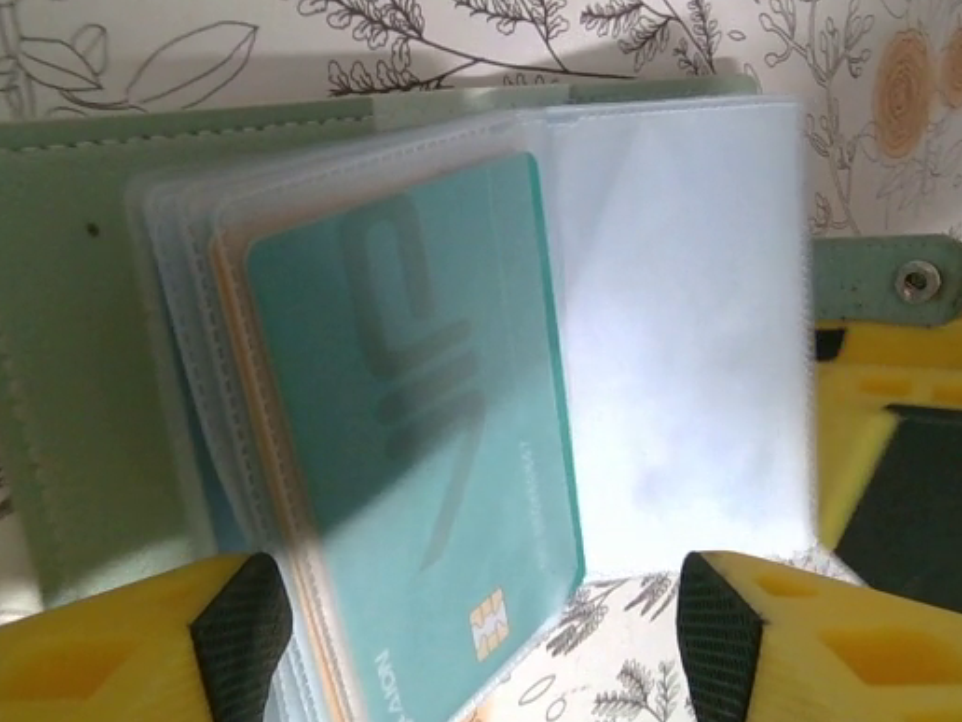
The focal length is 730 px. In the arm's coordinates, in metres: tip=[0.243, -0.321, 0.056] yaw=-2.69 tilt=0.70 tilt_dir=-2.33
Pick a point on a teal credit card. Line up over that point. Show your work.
Teal credit card: pixel (422, 430)
Spot straight below the gripper: (401, 532)
Offset right in the picture ≈ 0.005 m
Offset up in the picture ≈ 0.014 m
Picture right, in the arm's axes = (cos(yaw), sin(yaw)) = (cos(-2.69), sin(-2.69)) = (-0.900, -0.436)
Picture up, in the arm's axes = (-sin(yaw), cos(yaw)) = (0.436, -0.900)
Move = offset right × picture right + offset up × picture up = 0.005 × (-0.900, -0.436) + 0.014 × (0.436, -0.900) = (0.002, -0.015) m
Target = tip + move = (0.243, -0.321) + (0.002, -0.015) = (0.245, -0.336) m
Length of the move = √(0.002² + (-0.015)²) = 0.015 m
Already lined up (within 0.02 m)? 0.015 < 0.02, so yes
